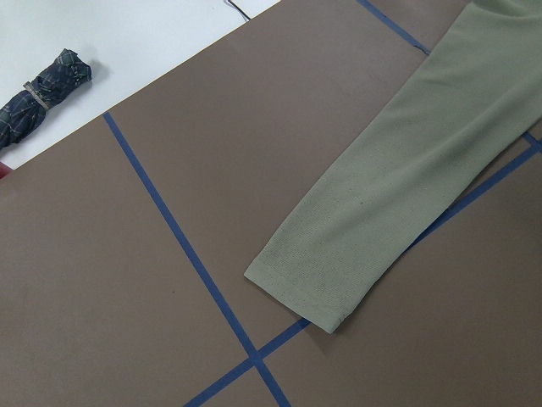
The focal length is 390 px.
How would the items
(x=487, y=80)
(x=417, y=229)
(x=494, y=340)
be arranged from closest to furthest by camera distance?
(x=494, y=340)
(x=417, y=229)
(x=487, y=80)

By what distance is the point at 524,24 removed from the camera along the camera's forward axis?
520 millimetres

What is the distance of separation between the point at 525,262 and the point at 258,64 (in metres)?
0.413

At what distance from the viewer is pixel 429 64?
51.8 cm

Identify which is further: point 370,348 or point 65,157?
point 65,157

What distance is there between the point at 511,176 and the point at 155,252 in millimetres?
422

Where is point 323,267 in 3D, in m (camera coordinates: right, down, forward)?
(0.058, 0.068, 0.436)

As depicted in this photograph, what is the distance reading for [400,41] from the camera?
0.538 metres

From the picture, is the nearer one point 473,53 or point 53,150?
point 473,53

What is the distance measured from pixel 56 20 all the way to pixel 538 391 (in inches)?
39.04

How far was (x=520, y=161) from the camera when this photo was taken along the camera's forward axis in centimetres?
45.1

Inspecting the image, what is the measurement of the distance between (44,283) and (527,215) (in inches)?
22.19

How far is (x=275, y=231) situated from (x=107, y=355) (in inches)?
9.13

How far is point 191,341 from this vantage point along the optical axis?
428 millimetres

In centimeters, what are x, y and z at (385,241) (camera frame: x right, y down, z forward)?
(12.7, 3.9, 43.8)

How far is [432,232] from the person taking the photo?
436mm

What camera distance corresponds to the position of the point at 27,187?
21.14 inches

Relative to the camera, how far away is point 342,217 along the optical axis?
454 mm

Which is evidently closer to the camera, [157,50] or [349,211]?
[349,211]

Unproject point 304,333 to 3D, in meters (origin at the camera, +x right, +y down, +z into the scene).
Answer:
(0.035, 0.134, 0.415)

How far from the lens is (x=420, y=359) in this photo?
0.390 meters

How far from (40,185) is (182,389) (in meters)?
0.337

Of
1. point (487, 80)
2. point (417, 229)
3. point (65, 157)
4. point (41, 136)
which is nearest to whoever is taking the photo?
point (417, 229)
